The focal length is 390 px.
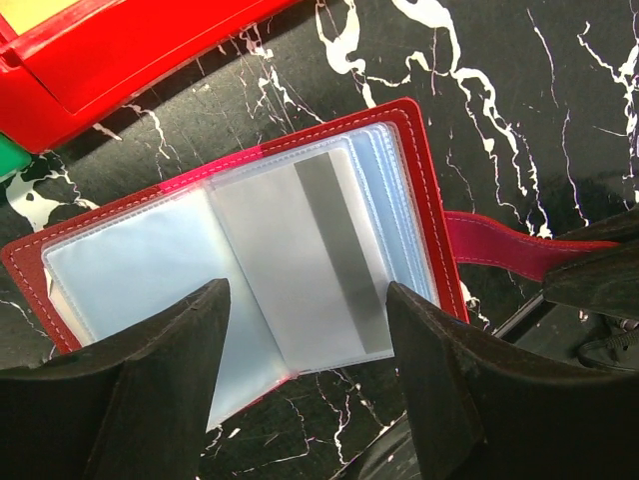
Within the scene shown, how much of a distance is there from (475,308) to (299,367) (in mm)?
113

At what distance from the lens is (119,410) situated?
0.208ft

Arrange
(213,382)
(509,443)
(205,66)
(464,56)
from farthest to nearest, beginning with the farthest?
(464,56) > (205,66) > (213,382) > (509,443)

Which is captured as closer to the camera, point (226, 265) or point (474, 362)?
point (474, 362)

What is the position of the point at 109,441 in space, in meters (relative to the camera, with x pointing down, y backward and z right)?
(0.032, -0.063, -0.033)

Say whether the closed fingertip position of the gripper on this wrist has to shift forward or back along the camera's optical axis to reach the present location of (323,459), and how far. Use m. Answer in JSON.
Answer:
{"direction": "forward", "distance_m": 0.056}

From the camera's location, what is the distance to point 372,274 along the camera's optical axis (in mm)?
146

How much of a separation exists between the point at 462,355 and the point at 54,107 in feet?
0.38

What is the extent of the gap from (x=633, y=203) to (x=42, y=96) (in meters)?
0.32

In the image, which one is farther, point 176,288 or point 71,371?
point 176,288

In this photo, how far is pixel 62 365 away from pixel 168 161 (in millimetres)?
96

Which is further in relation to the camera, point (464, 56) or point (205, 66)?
point (464, 56)

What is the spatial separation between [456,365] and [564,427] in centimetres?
2.9

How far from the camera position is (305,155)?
136 mm

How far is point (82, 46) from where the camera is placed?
0.10m

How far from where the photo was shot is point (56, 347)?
147 mm

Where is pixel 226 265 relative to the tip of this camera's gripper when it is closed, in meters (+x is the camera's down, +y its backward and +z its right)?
(-0.010, -0.003, -0.032)

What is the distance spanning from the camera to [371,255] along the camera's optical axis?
0.14 meters

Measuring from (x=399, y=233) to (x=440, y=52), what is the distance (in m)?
0.10

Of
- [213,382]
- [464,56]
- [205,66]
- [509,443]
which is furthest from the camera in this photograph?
[464,56]

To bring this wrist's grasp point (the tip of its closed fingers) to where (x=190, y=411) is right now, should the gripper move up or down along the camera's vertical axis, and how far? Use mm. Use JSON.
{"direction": "down", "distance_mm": 26}

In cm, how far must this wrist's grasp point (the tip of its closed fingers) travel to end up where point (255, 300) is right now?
2.4

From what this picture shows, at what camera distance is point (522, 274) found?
12.2cm

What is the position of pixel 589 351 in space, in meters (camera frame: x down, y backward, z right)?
(0.075, -0.267, 0.191)

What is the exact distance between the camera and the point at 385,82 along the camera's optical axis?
6.83 inches

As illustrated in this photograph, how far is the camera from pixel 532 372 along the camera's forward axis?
65mm

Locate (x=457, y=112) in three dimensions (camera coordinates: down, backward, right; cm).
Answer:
(-6.4, -19.0, 7.1)
